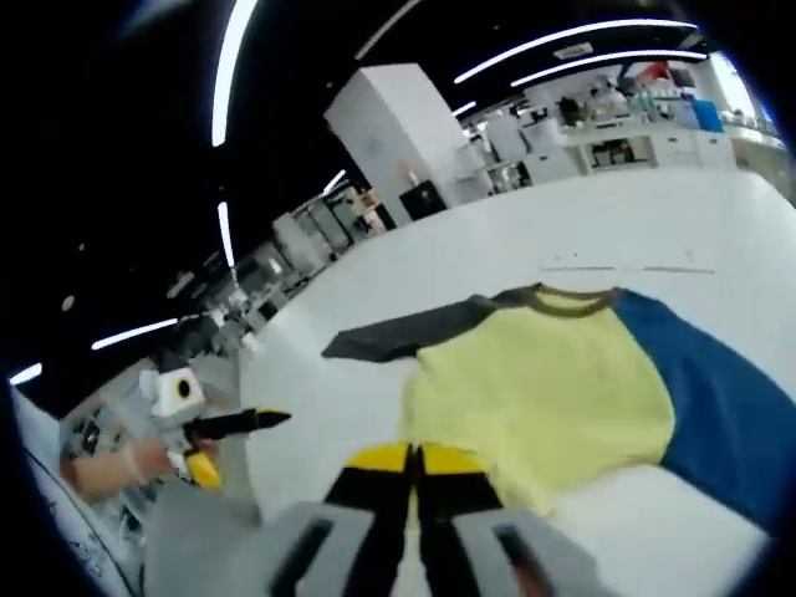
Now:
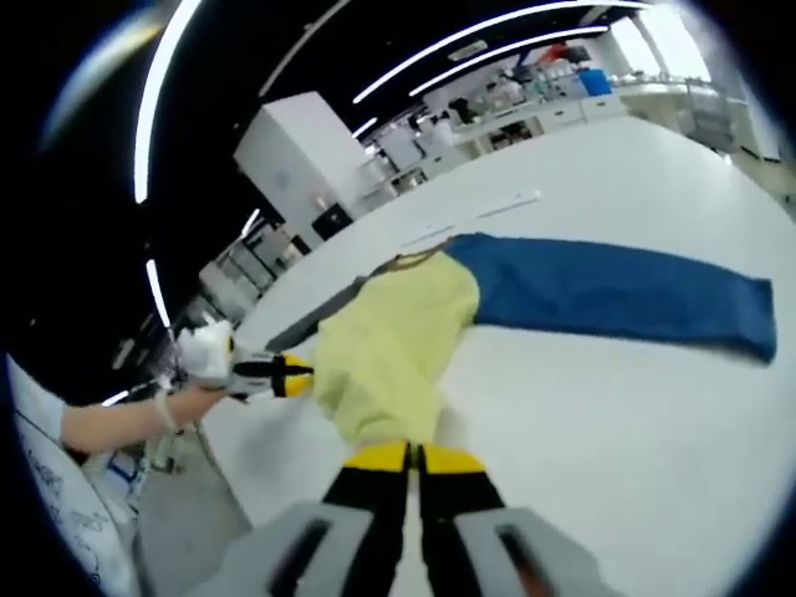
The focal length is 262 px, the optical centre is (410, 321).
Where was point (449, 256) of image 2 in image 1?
[623, 326]
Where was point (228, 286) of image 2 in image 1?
[301, 239]
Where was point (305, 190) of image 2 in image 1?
[397, 161]
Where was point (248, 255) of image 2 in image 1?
[326, 213]
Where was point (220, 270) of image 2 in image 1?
[295, 222]
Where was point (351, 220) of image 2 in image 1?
[444, 205]
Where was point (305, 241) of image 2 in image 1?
[389, 213]
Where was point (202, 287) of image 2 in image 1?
[274, 235]
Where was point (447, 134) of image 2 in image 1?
[555, 134]
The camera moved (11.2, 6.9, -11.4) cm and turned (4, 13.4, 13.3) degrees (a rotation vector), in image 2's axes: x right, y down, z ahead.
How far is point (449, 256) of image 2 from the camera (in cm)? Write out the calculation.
Match in image 1: (623, 326)
Lens distortion: too large to triangulate
Depth ≈ 37.0 cm
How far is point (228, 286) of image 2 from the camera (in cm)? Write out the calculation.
Match in image 1: (301, 239)
Lens distortion: too large to triangulate
Depth ≈ 469.0 cm
